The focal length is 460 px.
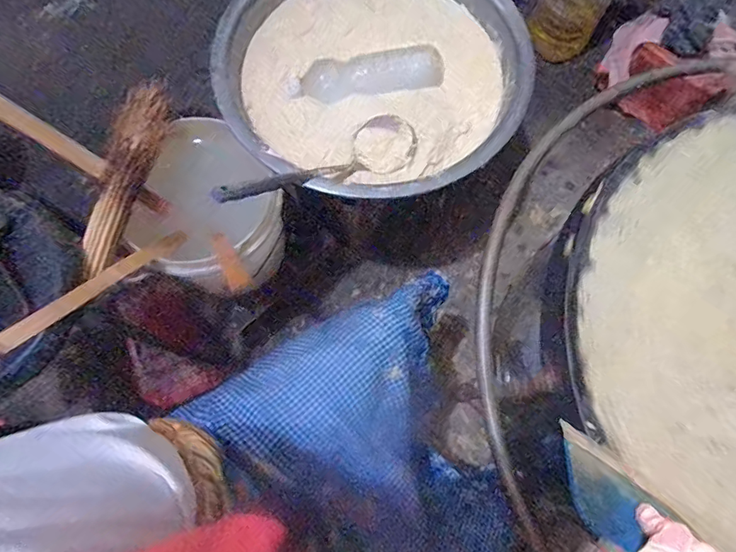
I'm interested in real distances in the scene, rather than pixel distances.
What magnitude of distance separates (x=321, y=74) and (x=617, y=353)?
0.664 metres

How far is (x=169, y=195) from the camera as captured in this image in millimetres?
738

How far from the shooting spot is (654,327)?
20.06 inches

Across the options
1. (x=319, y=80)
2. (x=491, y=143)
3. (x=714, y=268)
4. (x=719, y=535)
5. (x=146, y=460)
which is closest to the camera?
(x=146, y=460)

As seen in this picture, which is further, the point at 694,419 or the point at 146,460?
the point at 694,419

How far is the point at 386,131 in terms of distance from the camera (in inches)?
32.06

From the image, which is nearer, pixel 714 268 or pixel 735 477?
pixel 735 477

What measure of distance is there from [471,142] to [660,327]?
0.460 metres

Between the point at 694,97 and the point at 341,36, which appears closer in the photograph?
the point at 694,97

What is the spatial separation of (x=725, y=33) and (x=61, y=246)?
4.447ft

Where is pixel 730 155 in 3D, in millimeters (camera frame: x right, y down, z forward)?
(442, -147, 566)

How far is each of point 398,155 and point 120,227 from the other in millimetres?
452

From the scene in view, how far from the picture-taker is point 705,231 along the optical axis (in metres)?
0.542

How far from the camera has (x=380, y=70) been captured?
33.17 inches

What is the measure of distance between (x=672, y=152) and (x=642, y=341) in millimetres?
244

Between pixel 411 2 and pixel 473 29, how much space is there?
0.127 m

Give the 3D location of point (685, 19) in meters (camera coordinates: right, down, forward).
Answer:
(0.707, -0.573, 1.033)

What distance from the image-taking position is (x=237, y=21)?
0.833m

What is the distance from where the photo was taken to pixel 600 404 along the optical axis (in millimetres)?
481

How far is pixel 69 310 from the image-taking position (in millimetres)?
541

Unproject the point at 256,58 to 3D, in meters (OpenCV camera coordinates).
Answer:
(-0.202, -0.393, 0.839)

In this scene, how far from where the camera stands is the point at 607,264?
0.525 metres

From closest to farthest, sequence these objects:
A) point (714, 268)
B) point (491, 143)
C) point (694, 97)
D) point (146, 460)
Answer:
1. point (146, 460)
2. point (714, 268)
3. point (694, 97)
4. point (491, 143)
